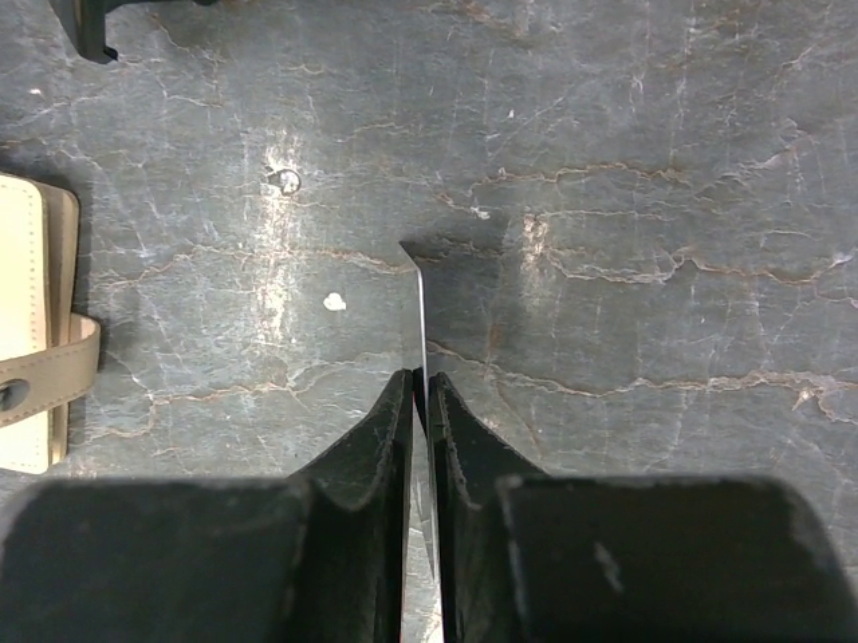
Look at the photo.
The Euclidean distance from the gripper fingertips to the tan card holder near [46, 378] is 4.5in.
